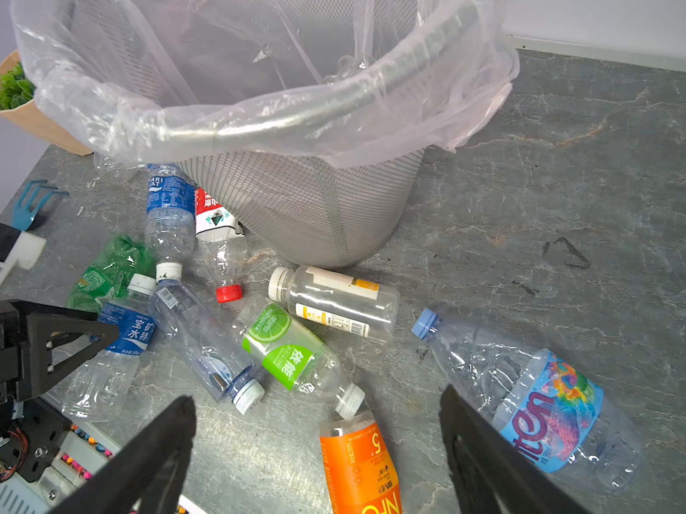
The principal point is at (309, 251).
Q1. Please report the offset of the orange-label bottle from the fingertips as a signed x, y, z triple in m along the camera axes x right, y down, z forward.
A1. (0.040, 0.141, 0.169)

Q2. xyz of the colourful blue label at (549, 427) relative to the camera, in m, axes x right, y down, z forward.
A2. (0.205, 0.150, 0.256)

